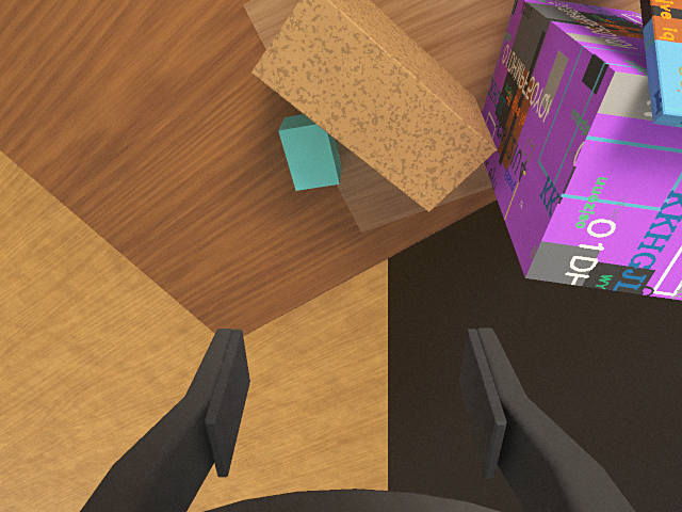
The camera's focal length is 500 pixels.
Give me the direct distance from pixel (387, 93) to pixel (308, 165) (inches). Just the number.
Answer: 5.0
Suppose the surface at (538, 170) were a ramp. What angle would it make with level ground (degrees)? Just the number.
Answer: 90
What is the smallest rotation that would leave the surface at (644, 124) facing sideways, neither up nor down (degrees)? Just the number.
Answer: 90
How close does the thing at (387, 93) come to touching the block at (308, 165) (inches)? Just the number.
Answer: 0.9
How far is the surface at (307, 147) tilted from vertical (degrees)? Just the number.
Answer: 90
